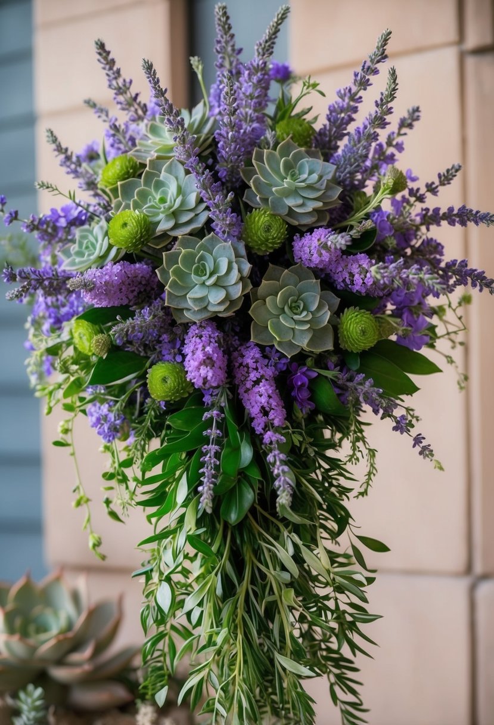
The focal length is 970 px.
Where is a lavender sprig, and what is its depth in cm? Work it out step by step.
Location: (193, 164)
Endpoints: (143, 61), (234, 238)
Size in the image = sqrt((234 - 143)**2 + (238 - 61)**2) = 199 px
Physical size ~ 18.1 cm
Distance = focal length * physical size / size in the image = 970 * 18.1 / 199 = 88.2 cm
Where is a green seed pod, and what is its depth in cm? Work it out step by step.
Location: (358, 330)
Endpoints: (356, 307), (359, 352)
Size in the image = sqrt((359 - 356)**2 + (352 - 307)**2) = 45 px
Physical size ~ 4.1 cm
Distance = focal length * physical size / size in the image = 970 * 4.1 / 45 = 88.4 cm
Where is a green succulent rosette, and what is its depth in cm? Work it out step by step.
Location: (292, 184)
Endpoints: (242, 169), (335, 204)
Size in the image = sqrt((335 - 242)**2 + (204 - 169)**2) = 99 px
Physical size ~ 9.3 cm
Distance = focal length * physical size / size in the image = 970 * 9.3 / 99 = 91.1 cm
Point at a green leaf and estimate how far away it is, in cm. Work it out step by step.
Location: (406, 358)
Endpoints: (375, 344), (441, 372)
Size in the image = sqrt((441 - 375)**2 + (372 - 344)**2) = 72 px
Physical size ~ 7.2 cm
Distance = focal length * physical size / size in the image = 970 * 7.2 / 72 = 97.0 cm
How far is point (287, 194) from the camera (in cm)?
90.5
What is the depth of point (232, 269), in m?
0.881
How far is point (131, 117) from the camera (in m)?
1.045
